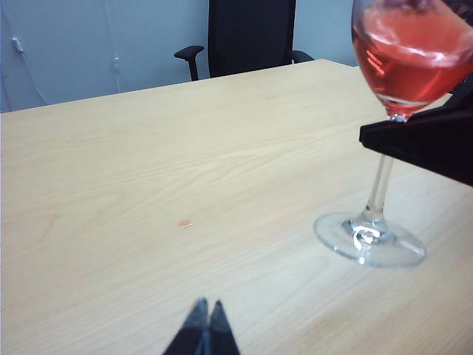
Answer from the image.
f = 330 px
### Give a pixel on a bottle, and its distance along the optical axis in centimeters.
can't see any bottle

### From the tips of the fingers, how far forward along the approach axis is the goblet at (409, 65)? Report lengths in centimeters. Digits only.
11.1

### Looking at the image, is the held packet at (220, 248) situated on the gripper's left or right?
held packet not visible

